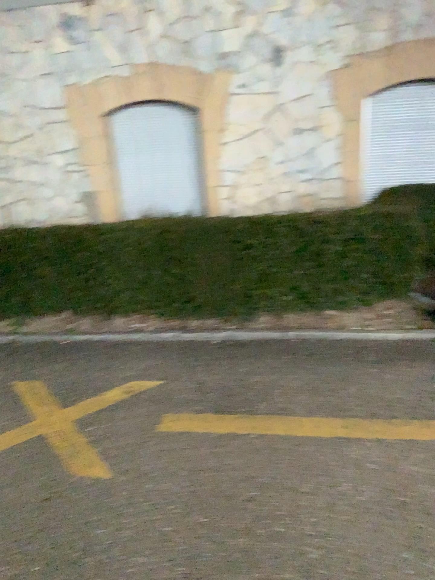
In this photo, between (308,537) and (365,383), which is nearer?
(308,537)

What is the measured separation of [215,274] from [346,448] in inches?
60.5

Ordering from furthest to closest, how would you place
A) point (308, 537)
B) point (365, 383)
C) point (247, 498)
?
point (365, 383) > point (247, 498) > point (308, 537)

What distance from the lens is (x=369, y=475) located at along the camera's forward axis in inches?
78.9

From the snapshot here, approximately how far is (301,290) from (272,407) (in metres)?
1.01

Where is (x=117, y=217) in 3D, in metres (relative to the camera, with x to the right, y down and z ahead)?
(-0.77, -0.51, 3.72)

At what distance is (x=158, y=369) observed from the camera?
119 inches

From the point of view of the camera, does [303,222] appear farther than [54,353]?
No

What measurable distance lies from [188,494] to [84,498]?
0.45m

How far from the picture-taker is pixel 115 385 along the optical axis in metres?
2.88

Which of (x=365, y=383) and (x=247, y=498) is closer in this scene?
(x=247, y=498)

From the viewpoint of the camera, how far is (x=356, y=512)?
184cm

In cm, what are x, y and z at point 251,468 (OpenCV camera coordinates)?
(15, 81, 211)

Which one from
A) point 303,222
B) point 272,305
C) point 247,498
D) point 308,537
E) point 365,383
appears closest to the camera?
point 308,537

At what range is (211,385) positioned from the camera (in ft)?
9.12

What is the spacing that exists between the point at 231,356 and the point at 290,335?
1.55 feet

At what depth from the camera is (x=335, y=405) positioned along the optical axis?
248 cm

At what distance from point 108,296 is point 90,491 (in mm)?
1654

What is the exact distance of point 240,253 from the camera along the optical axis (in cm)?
326

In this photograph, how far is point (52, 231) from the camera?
3467mm

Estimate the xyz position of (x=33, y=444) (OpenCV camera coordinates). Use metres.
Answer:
(-0.93, 0.82, 2.45)

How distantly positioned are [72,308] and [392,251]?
2320 millimetres

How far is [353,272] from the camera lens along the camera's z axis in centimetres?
315
